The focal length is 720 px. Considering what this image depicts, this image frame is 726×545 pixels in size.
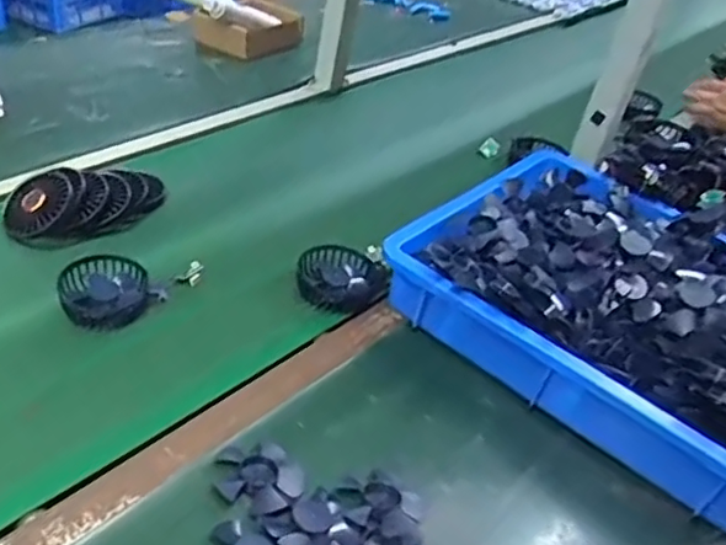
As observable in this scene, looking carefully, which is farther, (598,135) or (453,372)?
(598,135)

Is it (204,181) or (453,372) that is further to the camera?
(204,181)

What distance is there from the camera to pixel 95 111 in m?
1.041

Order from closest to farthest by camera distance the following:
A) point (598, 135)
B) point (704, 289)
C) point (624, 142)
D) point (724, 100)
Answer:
point (704, 289), point (624, 142), point (598, 135), point (724, 100)

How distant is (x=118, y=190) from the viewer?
82.8 centimetres

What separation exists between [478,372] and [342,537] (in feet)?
0.804

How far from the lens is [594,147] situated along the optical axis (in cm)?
110.8

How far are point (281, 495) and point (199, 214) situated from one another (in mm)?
725

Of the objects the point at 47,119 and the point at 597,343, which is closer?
the point at 597,343

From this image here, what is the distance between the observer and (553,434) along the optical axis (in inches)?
27.34

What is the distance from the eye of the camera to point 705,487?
616mm

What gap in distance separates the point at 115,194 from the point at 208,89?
0.394 meters

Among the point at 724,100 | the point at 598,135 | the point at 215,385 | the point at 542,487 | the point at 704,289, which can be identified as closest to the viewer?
the point at 542,487

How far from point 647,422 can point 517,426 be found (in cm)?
11.4

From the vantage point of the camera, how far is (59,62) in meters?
1.155

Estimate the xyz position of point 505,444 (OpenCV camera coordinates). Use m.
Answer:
(0.129, 0.159, 0.679)

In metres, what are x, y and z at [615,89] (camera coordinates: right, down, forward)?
(0.348, -0.255, 1.050)

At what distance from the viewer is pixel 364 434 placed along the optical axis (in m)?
0.631

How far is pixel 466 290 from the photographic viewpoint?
2.264 feet

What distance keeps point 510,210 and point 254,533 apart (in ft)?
1.623

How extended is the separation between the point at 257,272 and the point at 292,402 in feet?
1.945

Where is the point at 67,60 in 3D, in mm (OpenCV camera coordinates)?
(-491, -351, 1159)

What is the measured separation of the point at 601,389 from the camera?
640 millimetres
